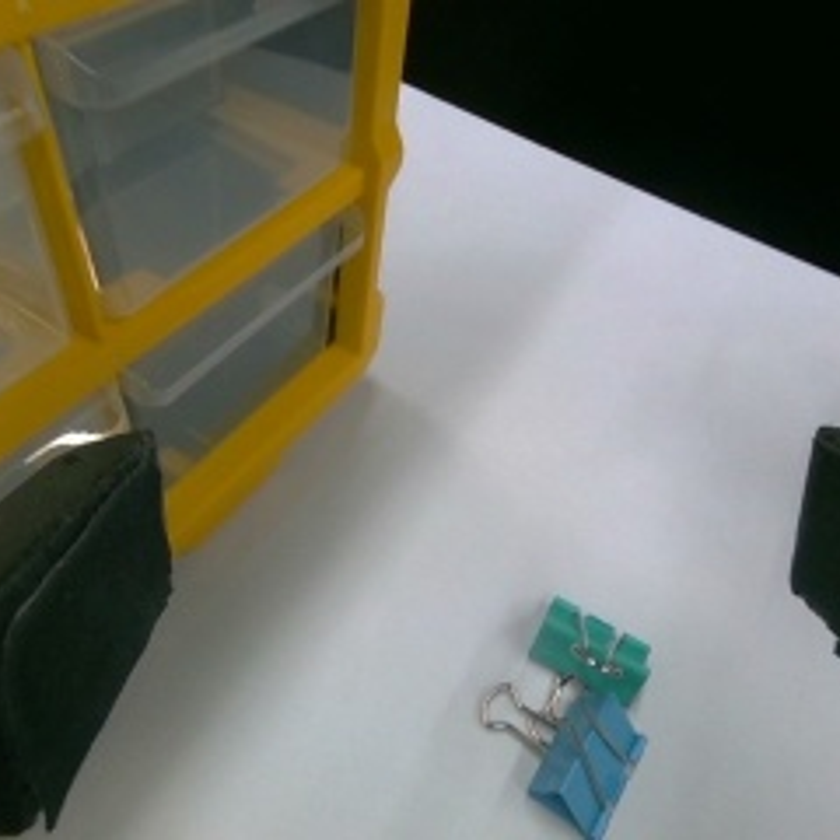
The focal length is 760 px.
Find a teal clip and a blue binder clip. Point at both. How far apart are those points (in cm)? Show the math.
Teal clip: at (579, 649), depth: about 28.3 cm
Blue binder clip: at (593, 747), depth: about 25.6 cm
Offset in the image plane: about 2.5 cm
Depth offset = 28.3 - 25.6 = 2.7 cm
Straight-line distance = sqrt(offset in the image plane^2 + depth offset^2) = sqrt(2.5^2 + 2.7^2) = 3.7 cm
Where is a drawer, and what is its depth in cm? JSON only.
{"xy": [264, 78], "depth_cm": 21.3}
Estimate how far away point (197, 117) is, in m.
0.198
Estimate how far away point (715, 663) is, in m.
0.301
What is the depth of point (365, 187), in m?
0.283
